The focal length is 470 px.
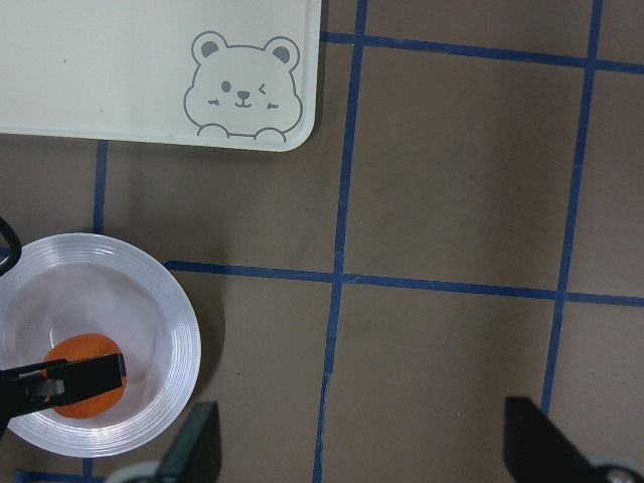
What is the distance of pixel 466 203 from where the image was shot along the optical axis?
0.484 m

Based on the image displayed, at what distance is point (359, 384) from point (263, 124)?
0.950 ft

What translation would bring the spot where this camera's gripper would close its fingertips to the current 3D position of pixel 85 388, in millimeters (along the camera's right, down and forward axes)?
(-190, 52, 187)

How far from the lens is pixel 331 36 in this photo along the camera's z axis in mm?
463

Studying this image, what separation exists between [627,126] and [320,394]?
42.6cm

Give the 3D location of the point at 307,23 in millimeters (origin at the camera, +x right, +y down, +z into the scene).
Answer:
(-16, -214, 459)

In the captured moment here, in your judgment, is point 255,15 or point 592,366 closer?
point 255,15

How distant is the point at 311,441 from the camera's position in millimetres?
505

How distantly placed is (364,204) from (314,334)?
14.6 centimetres

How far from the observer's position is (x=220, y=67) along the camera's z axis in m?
0.461

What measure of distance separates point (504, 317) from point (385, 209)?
0.172 metres

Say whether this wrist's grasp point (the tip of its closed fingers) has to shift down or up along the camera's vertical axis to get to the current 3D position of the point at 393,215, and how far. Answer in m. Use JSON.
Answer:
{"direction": "up", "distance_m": 0.084}

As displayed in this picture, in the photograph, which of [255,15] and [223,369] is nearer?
[255,15]

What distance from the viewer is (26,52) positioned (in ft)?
1.488

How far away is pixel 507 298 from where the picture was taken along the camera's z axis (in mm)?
496

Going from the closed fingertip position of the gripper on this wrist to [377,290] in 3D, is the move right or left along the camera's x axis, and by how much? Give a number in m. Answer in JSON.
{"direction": "right", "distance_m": 0.044}

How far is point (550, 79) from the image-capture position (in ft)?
1.556

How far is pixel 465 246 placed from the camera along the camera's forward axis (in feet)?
1.603

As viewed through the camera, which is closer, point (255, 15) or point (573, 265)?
point (255, 15)

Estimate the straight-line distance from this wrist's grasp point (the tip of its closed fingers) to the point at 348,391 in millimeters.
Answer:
356

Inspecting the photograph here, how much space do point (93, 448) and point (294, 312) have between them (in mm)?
242

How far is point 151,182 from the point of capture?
47.2cm

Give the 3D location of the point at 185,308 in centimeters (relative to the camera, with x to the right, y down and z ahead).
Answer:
(-13.4, 6.5, 45.4)

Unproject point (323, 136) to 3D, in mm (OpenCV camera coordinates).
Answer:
(-1, -106, 473)

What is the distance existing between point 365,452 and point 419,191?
0.286 m
